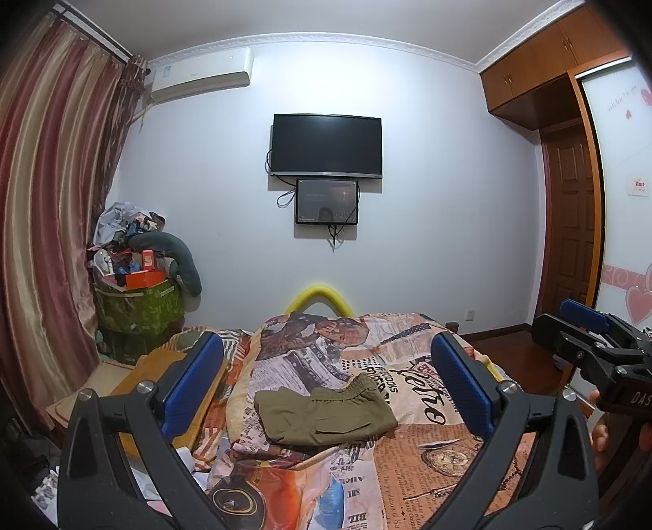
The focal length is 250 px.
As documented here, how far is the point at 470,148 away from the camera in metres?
1.64

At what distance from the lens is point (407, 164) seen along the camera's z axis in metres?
1.63

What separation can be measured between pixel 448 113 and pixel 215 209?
1.94 meters

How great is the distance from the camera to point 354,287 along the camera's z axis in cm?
174.7

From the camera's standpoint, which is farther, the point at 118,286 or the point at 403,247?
the point at 403,247

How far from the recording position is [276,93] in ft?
4.87

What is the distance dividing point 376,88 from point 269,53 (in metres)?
0.89

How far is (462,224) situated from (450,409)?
1601 mm

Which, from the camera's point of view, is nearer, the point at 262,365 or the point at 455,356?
the point at 455,356

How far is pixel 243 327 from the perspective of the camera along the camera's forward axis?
5.644 ft

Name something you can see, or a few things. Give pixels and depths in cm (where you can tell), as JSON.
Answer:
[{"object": "wooden door", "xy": [571, 228]}, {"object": "TV", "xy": [326, 145], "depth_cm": 150.8}, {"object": "newspaper-print bedspread", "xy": [408, 461], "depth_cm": 34.1}]

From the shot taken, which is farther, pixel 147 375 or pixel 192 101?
pixel 192 101

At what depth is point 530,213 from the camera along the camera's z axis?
1.78 meters

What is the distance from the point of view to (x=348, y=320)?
3.285ft

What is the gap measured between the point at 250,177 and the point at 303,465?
161.7 centimetres

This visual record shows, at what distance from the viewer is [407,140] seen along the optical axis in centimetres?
160.3

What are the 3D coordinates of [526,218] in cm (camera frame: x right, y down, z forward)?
(189.9, -41.4, 178.3)

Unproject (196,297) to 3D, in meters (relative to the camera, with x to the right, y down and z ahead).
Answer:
(-0.960, 0.255, 1.661)
